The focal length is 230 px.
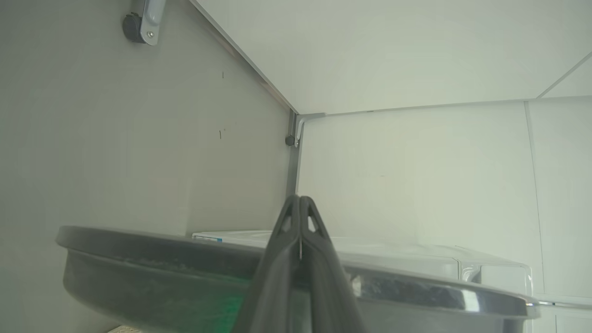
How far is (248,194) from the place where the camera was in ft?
3.056

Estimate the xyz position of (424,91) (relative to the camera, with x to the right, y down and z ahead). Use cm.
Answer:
(51.3, -34.8, 91.3)

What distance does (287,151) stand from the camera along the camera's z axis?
4.106 feet

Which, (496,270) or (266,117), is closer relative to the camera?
(496,270)

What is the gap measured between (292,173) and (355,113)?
1.470 feet

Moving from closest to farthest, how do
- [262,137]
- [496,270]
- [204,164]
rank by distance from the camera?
1. [496,270]
2. [204,164]
3. [262,137]

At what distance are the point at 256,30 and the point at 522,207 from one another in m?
1.108

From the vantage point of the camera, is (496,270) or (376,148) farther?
(376,148)

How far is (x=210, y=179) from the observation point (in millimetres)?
738

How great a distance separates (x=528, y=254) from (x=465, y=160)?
38.9cm

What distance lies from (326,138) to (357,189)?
1.011ft

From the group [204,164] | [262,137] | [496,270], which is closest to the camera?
[496,270]

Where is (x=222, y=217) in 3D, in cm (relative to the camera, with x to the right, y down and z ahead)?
(-26.5, 14.2, 79.3)

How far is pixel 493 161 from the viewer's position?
2.820 feet

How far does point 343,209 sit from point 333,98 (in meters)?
0.523

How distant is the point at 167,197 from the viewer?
593 mm

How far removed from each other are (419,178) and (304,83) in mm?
636

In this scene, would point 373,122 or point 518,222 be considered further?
point 373,122

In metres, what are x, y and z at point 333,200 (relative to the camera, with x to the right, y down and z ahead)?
(0.169, 0.117, 1.097)

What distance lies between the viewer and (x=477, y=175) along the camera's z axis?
34.39 inches

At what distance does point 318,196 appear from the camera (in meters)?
1.133

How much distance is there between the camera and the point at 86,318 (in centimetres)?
41.6

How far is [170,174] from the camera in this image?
1.980 feet
